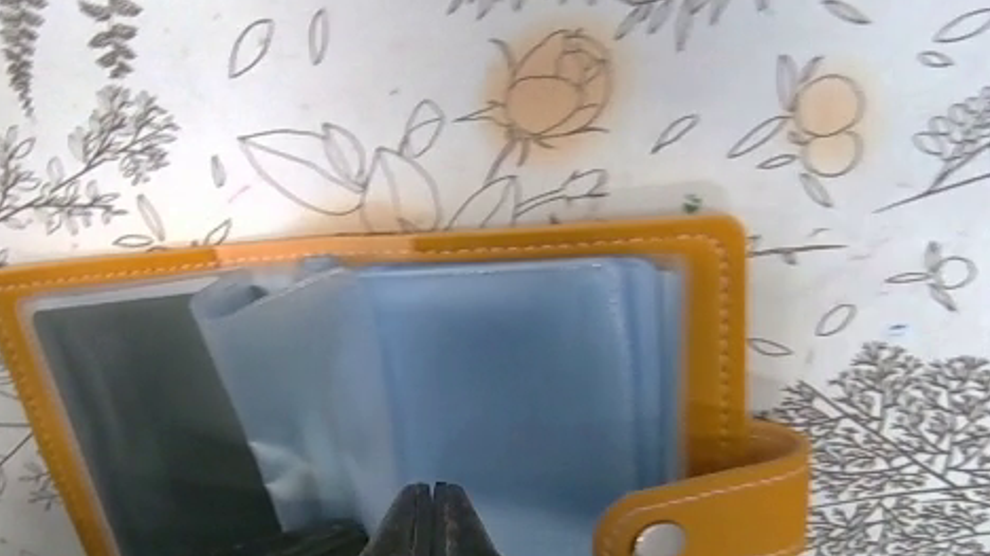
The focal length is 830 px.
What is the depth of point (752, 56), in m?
0.133
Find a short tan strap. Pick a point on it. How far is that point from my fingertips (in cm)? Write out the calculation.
Where the fingertips would meet: at (432, 507), depth ≈ 14.9 cm
Short tan strap: at (739, 516), depth ≈ 14.7 cm
Forward = object depth - fingertip depth = 14.7 - 14.9 = -0.2 cm
Right of the fingertips ≈ 5.5 cm
Down from the fingertips ≈ 0.2 cm
Total distance = √(forward² + right² + down²) = √((-0.2)² + 5.5² + 0.2²) = 5.5 cm
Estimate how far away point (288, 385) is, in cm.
17.0
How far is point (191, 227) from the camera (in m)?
0.169
